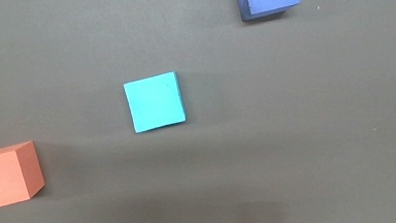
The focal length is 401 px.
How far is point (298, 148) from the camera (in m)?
0.539
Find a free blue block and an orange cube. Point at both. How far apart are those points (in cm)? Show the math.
Free blue block: at (157, 101), depth ≈ 46.6 cm
Orange cube: at (5, 176), depth ≈ 47.1 cm
Gap in the image plane ≈ 20.0 cm
Depth gap = 47.1 − 46.6 = 0.5 cm
Straight-line distance = √(gap in the image plane² + depth gap²) = √(20.0² + 0.5²) = 20.0 cm
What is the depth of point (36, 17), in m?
0.511
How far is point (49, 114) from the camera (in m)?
0.528
